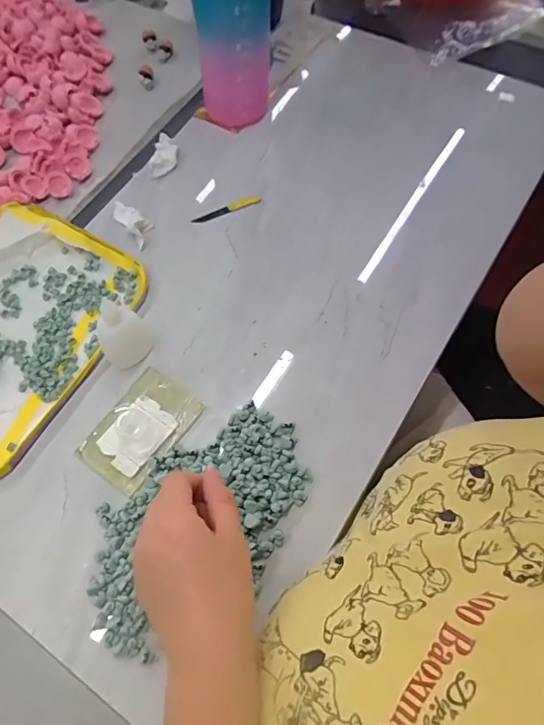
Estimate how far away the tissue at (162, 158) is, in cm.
57.0
